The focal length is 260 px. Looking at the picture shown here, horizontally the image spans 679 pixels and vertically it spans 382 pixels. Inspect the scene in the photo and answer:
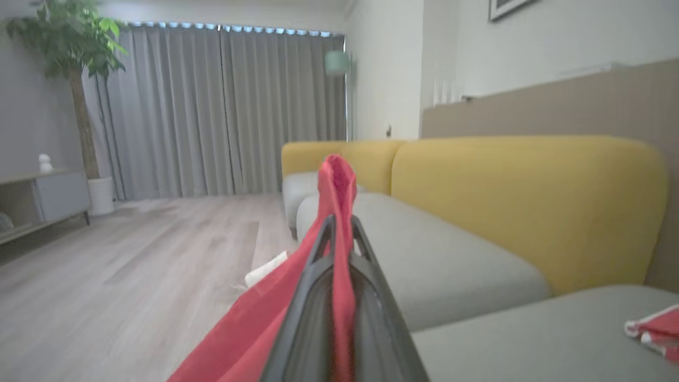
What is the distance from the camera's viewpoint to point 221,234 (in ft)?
6.258

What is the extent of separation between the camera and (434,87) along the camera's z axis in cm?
175.6

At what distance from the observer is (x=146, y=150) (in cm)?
303.3

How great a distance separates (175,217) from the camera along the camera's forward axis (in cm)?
233.9

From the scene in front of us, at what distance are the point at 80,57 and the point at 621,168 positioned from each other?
358.1cm

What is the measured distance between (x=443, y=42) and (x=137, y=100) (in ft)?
10.755

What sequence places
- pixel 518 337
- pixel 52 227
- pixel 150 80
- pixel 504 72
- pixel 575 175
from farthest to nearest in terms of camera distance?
pixel 150 80 > pixel 52 227 > pixel 504 72 > pixel 575 175 > pixel 518 337

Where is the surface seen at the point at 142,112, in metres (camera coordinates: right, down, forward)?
(-2.305, -1.058, 2.952)

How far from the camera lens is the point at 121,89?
284.8 cm

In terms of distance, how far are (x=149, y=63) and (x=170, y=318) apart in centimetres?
317.2

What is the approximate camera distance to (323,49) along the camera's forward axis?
3.306 m

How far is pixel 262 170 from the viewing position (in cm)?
341.0

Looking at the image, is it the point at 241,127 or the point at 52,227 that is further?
the point at 241,127

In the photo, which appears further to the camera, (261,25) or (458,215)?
(261,25)

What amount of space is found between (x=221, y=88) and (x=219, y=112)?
27.9 cm

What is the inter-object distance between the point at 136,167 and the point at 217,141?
993 mm

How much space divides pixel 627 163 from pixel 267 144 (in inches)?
129.69

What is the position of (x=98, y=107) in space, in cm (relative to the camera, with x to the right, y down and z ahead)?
(-274.8, -108.4, 281.9)

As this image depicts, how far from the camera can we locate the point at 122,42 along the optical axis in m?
2.759

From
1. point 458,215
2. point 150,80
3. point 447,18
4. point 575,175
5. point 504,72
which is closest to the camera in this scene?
point 575,175

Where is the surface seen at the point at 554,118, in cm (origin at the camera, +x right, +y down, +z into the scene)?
(81.2, -32.4, 95.7)

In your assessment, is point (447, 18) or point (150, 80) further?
point (150, 80)

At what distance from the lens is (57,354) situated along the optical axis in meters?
0.792
